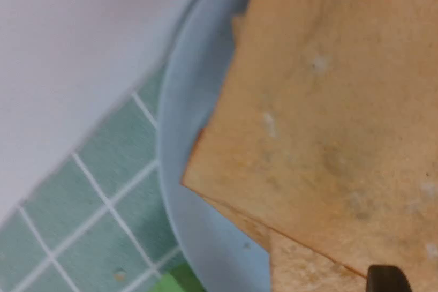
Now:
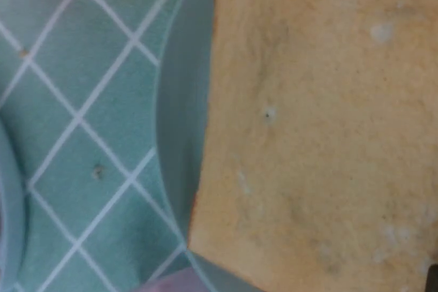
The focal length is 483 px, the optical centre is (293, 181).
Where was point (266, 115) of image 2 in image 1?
moved
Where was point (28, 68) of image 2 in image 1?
out of view
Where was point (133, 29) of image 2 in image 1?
out of view
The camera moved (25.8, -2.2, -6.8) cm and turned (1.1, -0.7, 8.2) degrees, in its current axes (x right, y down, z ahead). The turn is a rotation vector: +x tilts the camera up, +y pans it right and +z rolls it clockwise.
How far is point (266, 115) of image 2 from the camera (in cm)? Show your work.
In image 1: it moved, so can't triangulate
Estimated depth ≈ 14.6 cm
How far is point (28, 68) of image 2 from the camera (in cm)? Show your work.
In image 1: out of view, so can't triangulate
Estimated depth ≈ 24.2 cm
